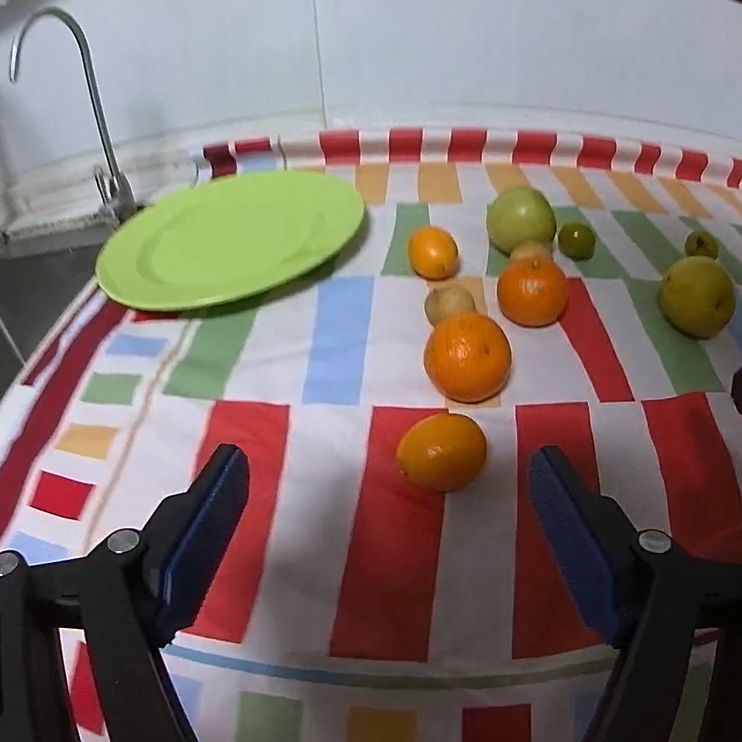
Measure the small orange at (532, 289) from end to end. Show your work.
Actual size ≈ 3.9 cm
Edge pixels: (532, 258), (532, 326)
Size in pixels = 326 − 258 = 68 px
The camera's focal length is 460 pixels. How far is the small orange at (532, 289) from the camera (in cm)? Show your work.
Distance from the camera = focal length × actual size / size in pixels = 460 × 3.9 / 68 = 26.4 cm
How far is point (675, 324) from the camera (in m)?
0.24
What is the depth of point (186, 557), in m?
0.07
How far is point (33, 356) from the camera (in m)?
0.26
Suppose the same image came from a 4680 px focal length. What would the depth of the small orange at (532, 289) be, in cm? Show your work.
Distance from the camera = focal length × actual size / size in pixels = 4680 × 3.9 / 68 = 268.4 cm
